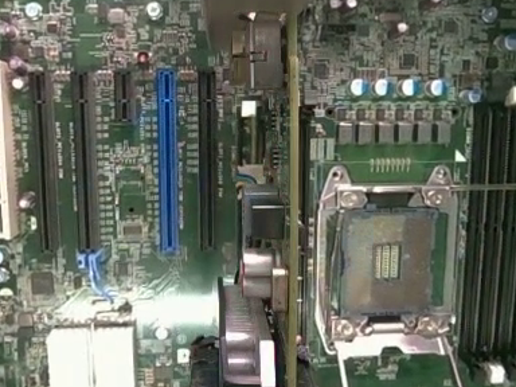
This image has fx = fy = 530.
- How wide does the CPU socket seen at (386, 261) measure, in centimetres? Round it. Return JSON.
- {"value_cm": 8}
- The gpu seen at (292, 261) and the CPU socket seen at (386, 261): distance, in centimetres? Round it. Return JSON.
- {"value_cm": 18}
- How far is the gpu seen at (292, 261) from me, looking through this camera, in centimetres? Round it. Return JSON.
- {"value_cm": 12}
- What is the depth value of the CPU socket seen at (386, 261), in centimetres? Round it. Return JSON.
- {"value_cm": 28}
